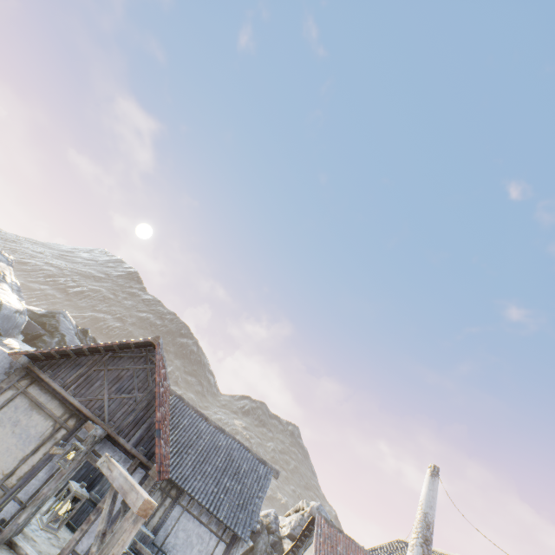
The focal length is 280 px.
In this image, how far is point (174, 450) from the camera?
1334cm

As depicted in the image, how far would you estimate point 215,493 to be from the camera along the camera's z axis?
1258 centimetres

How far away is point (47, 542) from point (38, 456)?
281 centimetres

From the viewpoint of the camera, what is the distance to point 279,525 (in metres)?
21.2

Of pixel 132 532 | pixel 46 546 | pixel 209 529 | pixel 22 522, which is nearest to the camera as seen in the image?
pixel 132 532

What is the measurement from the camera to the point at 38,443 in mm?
8367

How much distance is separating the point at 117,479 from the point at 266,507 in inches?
2965

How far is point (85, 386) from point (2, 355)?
2.65 meters

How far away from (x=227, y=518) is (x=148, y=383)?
7379mm

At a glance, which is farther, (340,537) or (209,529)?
(340,537)

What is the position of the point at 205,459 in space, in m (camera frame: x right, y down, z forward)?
(-3.57, 9.06, 13.84)

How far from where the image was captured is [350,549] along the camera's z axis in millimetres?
14648

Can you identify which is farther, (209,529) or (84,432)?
(209,529)

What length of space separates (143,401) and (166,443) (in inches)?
95.6

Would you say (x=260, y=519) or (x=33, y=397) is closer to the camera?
(x=33, y=397)

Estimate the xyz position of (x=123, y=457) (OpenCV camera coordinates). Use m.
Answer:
(-4.82, 5.64, 8.70)

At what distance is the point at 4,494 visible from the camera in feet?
25.0

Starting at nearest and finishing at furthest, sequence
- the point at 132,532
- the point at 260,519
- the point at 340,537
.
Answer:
the point at 132,532, the point at 340,537, the point at 260,519

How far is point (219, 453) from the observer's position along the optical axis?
47.3 feet

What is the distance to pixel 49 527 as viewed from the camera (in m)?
3.97

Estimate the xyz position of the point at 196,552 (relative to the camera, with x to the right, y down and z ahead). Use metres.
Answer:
(-3.42, 11.62, 11.71)

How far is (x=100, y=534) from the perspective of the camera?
147 inches

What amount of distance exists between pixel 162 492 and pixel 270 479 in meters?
5.37
